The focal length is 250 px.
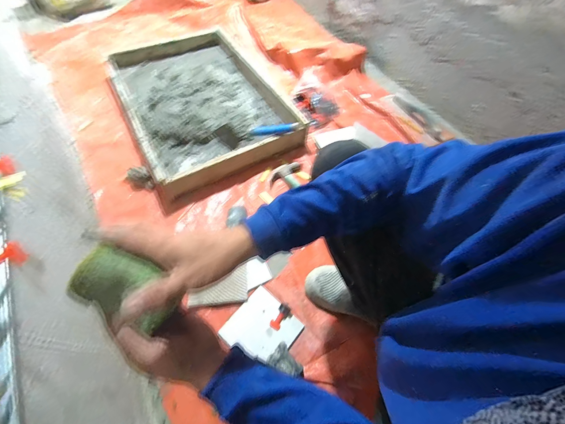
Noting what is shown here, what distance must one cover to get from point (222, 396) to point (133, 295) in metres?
0.156

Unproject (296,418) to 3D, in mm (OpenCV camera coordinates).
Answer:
(15, 234, 287)

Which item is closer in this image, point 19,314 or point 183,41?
point 19,314

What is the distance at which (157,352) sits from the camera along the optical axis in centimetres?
25.4

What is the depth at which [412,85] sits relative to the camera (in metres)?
1.104

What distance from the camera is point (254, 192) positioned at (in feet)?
2.758

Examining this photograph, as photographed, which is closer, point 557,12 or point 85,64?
point 557,12

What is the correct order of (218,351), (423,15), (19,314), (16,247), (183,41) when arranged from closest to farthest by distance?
(218,351) → (19,314) → (16,247) → (423,15) → (183,41)

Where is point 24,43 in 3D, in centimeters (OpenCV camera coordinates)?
(-113.8, -74.3, 111.9)

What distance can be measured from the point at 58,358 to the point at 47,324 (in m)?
0.054

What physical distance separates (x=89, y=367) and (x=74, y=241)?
11.10 inches

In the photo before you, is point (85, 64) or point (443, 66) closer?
point (443, 66)

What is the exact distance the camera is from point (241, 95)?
3.420ft

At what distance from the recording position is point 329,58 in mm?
1099

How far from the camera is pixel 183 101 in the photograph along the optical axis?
93.9cm

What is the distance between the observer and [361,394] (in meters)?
0.580

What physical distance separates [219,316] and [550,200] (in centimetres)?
61.9

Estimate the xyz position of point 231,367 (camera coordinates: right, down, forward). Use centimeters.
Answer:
(-5.9, 18.0, 29.3)

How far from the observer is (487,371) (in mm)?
184

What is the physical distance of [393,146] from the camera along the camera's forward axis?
0.306 meters

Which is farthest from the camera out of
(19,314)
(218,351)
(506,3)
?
(506,3)

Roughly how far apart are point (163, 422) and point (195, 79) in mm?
1145

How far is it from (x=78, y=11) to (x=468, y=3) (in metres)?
1.794
